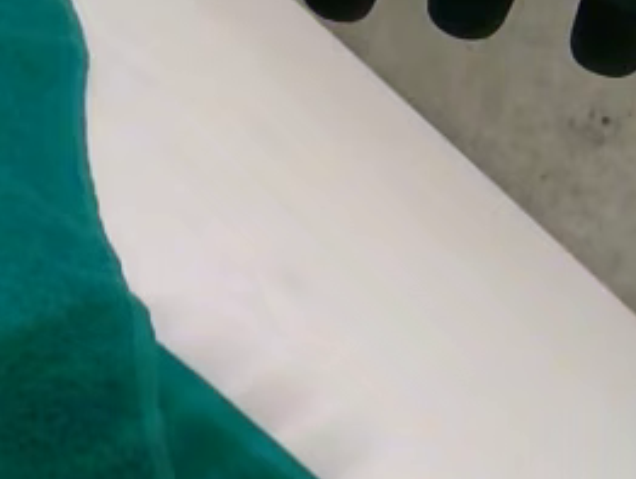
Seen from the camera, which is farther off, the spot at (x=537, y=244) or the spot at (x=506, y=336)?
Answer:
the spot at (x=537, y=244)
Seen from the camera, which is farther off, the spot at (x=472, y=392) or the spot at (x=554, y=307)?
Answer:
the spot at (x=554, y=307)
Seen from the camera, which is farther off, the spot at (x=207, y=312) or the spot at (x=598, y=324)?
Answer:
the spot at (x=598, y=324)
